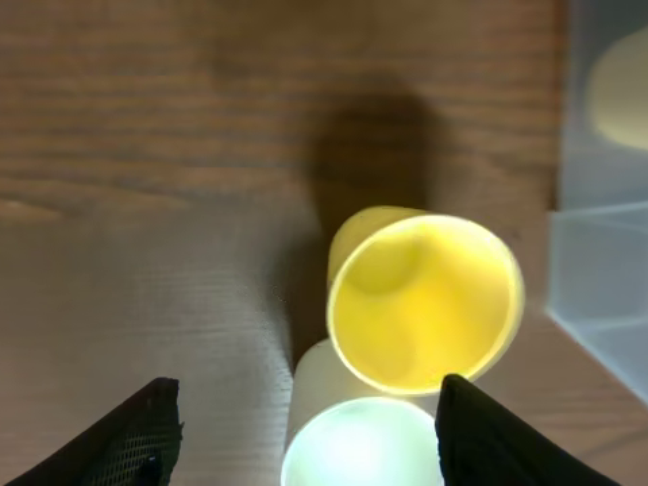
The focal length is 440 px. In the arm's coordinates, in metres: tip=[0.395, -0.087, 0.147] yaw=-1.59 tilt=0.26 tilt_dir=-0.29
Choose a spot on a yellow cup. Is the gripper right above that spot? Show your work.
Yellow cup: at (424, 303)
Spot straight below the gripper: (277, 246)
Error right in the picture ≈ 0.077 m
Error up in the picture ≈ -0.026 m
Picture right, in the arm's axes = (cos(yaw), sin(yaw)) = (cos(-1.59), sin(-1.59)) = (-0.019, -1.000)
Picture up, in the arm's axes = (-sin(yaw), cos(yaw)) = (1.000, -0.019)
Move = error right * picture right + error up * picture up = 0.077 * (-0.019, -1.000) + (-0.026) * (1.000, -0.019) = (-0.027, -0.077) m
New position = tip + move = (0.395, -0.087) + (-0.027, -0.077) = (0.368, -0.164) m
Length of the move = sqrt((-0.027)^2 + (-0.077)^2) = 0.082 m
Lined up (within 0.02 m)? 0.082 >= 0.02, so no
